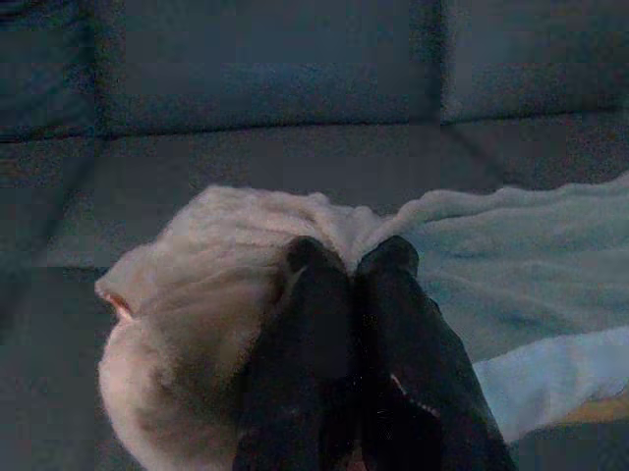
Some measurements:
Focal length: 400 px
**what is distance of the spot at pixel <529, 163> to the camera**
55.9 centimeters

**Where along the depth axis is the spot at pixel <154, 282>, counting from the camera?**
9.9 centimeters

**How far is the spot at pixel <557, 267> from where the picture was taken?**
11.9 centimeters

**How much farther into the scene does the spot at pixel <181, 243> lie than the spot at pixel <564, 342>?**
2.4 centimeters

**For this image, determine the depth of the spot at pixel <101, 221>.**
43.6 centimeters

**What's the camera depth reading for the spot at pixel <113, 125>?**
60.1 centimeters

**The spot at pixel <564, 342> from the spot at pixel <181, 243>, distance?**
10.1 centimeters

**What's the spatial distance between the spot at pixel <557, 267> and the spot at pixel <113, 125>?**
63.9 centimeters

